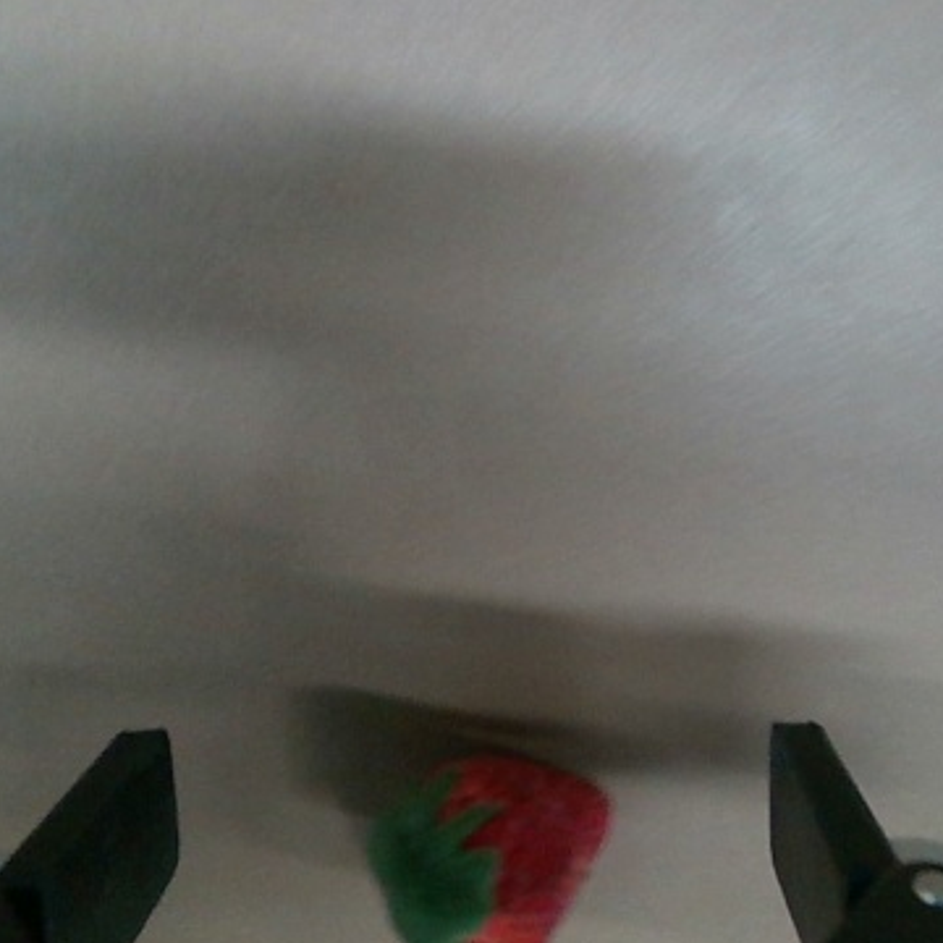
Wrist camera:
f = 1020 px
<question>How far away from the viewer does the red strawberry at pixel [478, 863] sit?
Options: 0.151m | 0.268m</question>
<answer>0.151m</answer>
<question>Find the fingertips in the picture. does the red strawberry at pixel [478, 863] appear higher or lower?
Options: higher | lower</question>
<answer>lower</answer>
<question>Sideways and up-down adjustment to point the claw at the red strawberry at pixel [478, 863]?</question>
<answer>right 0.001m; down 0.012m</answer>
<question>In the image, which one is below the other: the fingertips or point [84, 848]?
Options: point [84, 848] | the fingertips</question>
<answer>point [84, 848]</answer>
